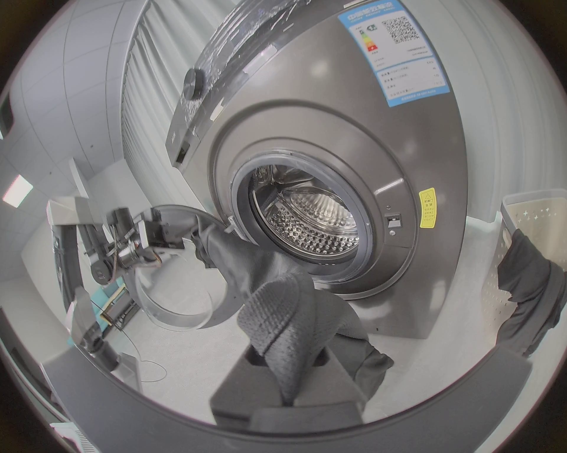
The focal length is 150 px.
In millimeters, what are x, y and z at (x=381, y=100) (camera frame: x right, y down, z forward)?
(97, -125, 108)

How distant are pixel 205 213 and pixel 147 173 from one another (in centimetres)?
284.3

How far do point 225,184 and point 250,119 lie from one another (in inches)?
7.20

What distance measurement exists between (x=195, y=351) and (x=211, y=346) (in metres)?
0.14

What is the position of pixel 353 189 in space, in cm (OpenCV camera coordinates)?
(9.6, -4.9, 19.6)

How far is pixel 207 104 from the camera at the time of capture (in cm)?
20.5

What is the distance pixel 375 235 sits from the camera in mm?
217

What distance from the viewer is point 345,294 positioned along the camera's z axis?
353mm

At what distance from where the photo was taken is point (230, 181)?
1.038ft

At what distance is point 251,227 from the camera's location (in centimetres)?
42.8

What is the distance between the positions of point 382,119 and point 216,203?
1.369 feet

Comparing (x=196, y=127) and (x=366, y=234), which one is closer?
(x=366, y=234)

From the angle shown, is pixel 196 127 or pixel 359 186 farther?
pixel 196 127

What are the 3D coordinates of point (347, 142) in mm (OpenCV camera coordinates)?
(75, -99, 160)

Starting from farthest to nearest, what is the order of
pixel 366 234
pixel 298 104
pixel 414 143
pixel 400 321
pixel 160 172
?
pixel 160 172
pixel 400 321
pixel 366 234
pixel 298 104
pixel 414 143

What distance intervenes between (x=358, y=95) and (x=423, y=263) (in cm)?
25.0

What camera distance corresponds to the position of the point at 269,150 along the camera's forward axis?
0.23m

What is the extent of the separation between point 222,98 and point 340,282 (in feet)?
1.41

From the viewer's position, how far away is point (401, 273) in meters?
0.22

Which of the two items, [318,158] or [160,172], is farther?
[160,172]

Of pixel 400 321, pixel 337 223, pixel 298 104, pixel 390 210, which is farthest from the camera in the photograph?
pixel 337 223

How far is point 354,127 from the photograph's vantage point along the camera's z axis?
0.470 ft

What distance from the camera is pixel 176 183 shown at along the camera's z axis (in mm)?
1603
